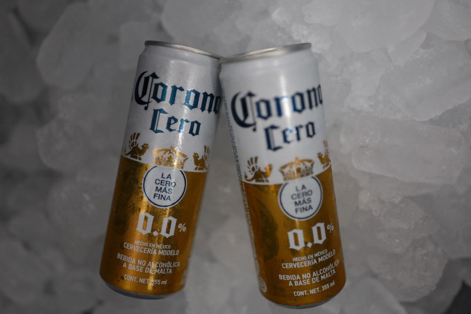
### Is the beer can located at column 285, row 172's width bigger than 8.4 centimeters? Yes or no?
no

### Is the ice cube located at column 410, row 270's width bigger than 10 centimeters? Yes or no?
no

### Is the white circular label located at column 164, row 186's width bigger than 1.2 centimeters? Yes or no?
yes

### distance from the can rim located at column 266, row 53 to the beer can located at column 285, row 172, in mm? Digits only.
71

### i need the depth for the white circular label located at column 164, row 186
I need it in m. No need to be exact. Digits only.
0.44

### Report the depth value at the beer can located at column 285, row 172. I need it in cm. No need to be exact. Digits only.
42

